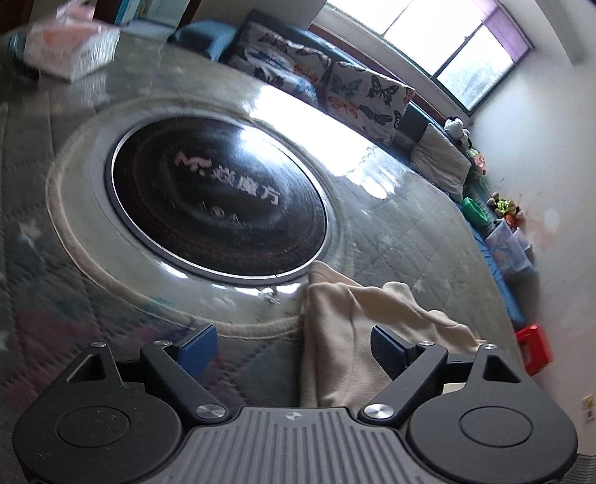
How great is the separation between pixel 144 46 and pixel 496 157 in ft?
9.723

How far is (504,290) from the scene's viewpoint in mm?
1554

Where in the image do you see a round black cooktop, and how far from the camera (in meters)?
(219,202), 0.248 meters

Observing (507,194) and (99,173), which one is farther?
(507,194)

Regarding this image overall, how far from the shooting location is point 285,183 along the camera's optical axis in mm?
321

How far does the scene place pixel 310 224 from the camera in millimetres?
299

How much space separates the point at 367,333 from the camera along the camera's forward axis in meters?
0.210

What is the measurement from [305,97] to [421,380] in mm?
1730

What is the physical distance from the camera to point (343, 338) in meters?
0.197

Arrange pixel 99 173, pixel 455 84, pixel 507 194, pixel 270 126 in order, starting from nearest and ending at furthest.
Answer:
pixel 99 173, pixel 270 126, pixel 507 194, pixel 455 84

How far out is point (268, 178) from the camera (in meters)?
0.311

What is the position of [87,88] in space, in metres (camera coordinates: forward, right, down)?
(0.244, -0.253, -0.192)

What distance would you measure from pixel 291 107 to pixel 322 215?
27.6 centimetres

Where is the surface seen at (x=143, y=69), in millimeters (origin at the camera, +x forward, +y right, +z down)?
(328, -226, -260)

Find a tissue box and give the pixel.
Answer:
[72,51]

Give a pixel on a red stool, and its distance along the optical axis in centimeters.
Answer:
(533, 346), 121.5 centimeters

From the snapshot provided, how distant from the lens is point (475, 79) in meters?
2.371

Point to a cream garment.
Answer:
(352, 316)

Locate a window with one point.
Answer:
(448, 32)

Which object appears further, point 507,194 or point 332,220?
point 507,194

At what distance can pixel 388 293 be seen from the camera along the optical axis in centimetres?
24.0

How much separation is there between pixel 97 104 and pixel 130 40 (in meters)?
0.281

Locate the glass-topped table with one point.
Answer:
[402,234]
